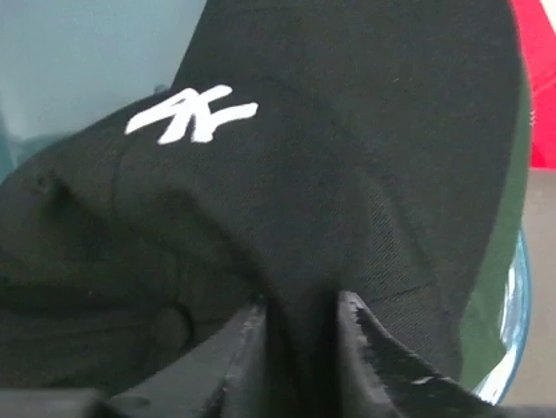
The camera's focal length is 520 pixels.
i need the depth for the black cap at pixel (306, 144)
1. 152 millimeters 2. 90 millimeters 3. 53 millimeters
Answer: 1. 152 millimeters
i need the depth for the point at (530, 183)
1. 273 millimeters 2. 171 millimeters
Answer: 1. 273 millimeters
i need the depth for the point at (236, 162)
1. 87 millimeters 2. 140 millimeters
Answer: 2. 140 millimeters
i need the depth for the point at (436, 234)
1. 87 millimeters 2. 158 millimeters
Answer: 2. 158 millimeters
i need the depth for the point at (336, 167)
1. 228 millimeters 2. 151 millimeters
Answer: 2. 151 millimeters
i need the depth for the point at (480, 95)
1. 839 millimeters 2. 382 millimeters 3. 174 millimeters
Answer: 3. 174 millimeters
